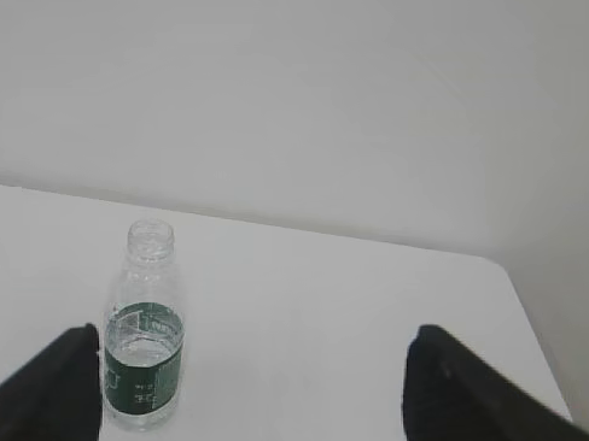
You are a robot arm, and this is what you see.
the bottle width, estimated: 5.2 centimeters
